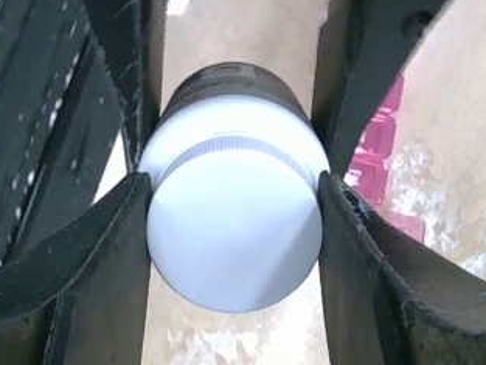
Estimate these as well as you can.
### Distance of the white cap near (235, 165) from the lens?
approx. 13.0 cm

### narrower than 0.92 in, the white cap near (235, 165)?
nope

